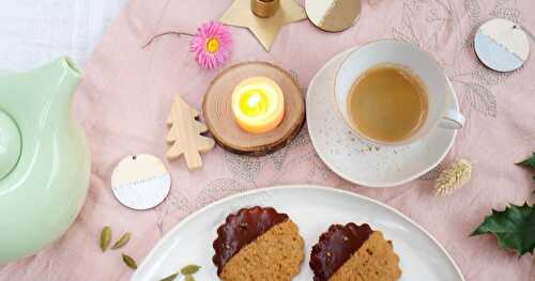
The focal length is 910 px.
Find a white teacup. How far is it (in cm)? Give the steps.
Location: (412, 64)
Edge pixels: (345, 61), (463, 116)
Span in pixels = sqrt((463 - 345)^2 + (116 - 61)^2) = 130 px
Physical span ≈ 11.5 cm
Distance from the camera = focal length * physical span / span in pixels = 910 * 11.5 / 130 = 80.5 cm
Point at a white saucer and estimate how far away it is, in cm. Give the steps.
Location: (361, 151)
Edge pixels: (306, 109), (428, 171)
Span in pixels = sqrt((428 - 306)^2 + (171 - 109)^2) = 137 px
Physical span ≈ 12.5 cm
Distance from the camera = focal length * physical span / span in pixels = 910 * 12.5 / 137 = 83.0 cm
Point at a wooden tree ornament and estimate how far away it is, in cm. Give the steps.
Location: (186, 135)
Edge pixels: (177, 95), (196, 168)
Span in pixels = sqrt((196 - 177)^2 + (168 - 95)^2) = 75 px
Physical span ≈ 7.0 cm
Distance from the camera = focal length * physical span / span in pixels = 910 * 7.0 / 75 = 84.9 cm
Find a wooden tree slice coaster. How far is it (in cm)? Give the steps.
Location: (227, 119)
Edge pixels: (202, 109), (304, 111)
Span in pixels = sqrt((304 - 202)^2 + (111 - 109)^2) = 102 px
Physical span ≈ 9.4 cm
Distance from the camera = focal length * physical span / span in pixels = 910 * 9.4 / 102 = 83.9 cm
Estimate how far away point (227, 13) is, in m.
0.87
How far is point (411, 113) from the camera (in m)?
0.82
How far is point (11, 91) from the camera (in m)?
0.73
